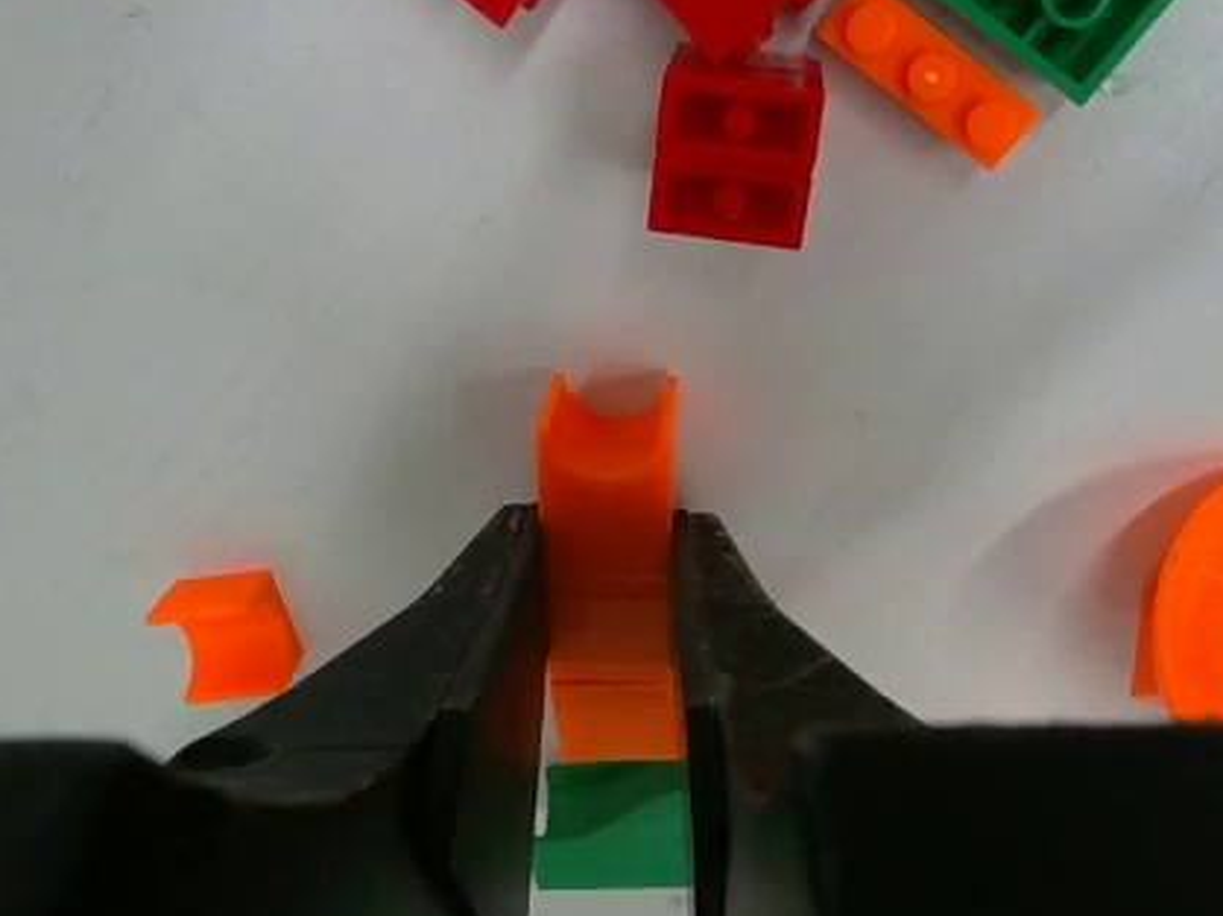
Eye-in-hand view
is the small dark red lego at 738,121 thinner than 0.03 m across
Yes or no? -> Yes.
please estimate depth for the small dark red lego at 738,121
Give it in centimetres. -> 11.0
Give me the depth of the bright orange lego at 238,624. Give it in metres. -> 0.165
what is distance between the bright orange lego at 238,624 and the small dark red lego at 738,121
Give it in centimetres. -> 10.5
